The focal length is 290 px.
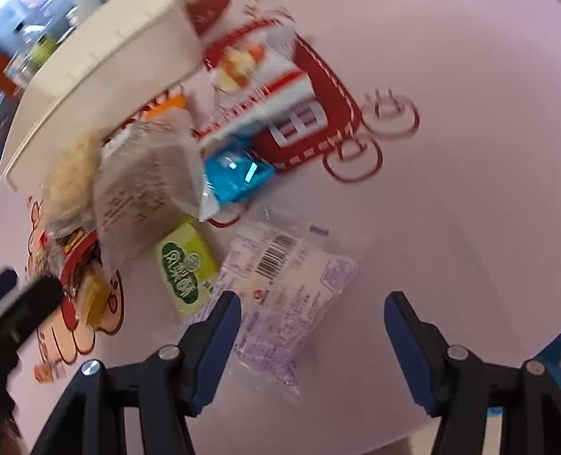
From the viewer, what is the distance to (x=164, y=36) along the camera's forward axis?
20.2 centimetres

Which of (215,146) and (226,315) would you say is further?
(215,146)

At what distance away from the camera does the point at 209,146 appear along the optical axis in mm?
188

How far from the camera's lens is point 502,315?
0.428 feet

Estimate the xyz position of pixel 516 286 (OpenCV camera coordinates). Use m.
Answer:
(0.148, 0.039, 0.131)

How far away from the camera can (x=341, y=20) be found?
0.752 ft

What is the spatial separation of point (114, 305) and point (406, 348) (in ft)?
0.767

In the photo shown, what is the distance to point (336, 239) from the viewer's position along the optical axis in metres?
0.175

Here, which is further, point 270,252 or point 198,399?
point 270,252

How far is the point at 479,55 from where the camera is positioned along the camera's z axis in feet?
0.581

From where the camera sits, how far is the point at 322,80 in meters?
0.212

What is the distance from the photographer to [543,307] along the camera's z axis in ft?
0.396

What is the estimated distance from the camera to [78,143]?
23.6cm

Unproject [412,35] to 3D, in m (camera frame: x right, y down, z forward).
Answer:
(0.119, -0.183, 0.202)

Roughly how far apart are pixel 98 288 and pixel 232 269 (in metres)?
0.148

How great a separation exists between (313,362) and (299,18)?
31.8 centimetres

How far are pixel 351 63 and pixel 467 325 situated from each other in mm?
220

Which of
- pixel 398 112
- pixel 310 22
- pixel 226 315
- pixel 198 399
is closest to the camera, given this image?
pixel 198 399

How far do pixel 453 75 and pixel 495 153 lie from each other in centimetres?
8.0

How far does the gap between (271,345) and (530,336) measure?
6.43 inches

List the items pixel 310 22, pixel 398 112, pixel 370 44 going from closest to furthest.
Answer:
pixel 398 112 → pixel 370 44 → pixel 310 22

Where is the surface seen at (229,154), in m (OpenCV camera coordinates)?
(-0.033, -0.045, 0.173)

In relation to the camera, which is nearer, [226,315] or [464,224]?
[226,315]
